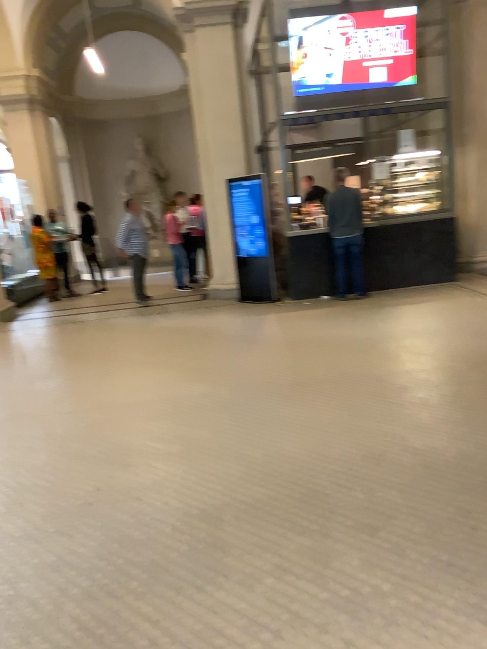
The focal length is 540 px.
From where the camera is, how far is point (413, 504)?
2.52 m

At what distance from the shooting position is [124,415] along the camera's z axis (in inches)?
157

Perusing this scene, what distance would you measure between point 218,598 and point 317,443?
1332mm

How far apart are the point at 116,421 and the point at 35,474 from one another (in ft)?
2.54

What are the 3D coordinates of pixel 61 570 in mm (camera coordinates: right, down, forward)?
(-787, 1063, 2312)

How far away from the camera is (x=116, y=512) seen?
272cm

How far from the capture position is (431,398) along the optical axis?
3.74 meters

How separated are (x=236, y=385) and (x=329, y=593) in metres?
2.44

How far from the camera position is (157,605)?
2049 millimetres

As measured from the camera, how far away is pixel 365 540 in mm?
2301

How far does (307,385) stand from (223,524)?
1.86 meters

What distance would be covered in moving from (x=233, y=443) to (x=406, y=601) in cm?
156

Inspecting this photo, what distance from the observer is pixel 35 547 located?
8.21ft

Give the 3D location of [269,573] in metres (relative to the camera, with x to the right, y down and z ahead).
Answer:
(0.10, 1.00, 2.16)

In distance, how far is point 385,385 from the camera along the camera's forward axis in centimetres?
406

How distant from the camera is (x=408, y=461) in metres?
2.92

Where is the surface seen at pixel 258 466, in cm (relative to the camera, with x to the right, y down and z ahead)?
(8, 81, 303)
